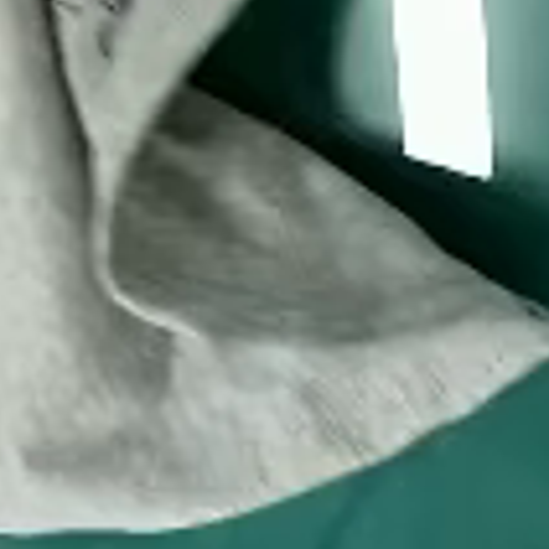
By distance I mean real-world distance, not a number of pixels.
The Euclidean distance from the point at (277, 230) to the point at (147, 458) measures 7.3 centimeters.
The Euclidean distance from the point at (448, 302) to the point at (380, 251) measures 1.8 centimeters.
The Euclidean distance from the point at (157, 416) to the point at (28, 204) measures 5.9 centimeters.
